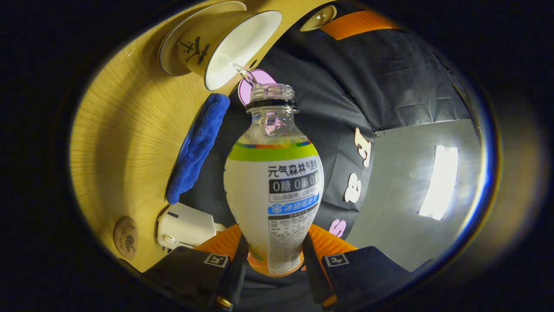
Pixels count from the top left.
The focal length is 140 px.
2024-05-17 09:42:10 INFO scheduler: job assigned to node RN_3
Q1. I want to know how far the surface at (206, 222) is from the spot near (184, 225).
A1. The estimated distance from the spot near (184, 225) to the surface at (206, 222) is 7.5 centimeters.

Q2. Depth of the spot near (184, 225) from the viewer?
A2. Relative to the camera, the spot near (184, 225) sits at a depth of 18.7 centimeters.

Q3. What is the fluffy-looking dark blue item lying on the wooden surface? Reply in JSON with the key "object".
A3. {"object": "cloth"}

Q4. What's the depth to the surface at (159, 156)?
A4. The camera's distance to the surface at (159, 156) comes out to 13.7 centimeters.

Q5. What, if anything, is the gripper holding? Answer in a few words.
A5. A plastic drink bottle

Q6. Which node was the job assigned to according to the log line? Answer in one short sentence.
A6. The job was assigned to node RN_3.

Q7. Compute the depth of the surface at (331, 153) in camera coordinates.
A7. The z-distance from the camera to the surface at (331, 153) is 77.5 centimeters.

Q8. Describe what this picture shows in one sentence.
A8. A fisheye view shows a gripper holding a clear plastic bottle with a white and green label tilted toward a paper cup, with a blue cloth, a white mug-like item and dark sheeting around it.

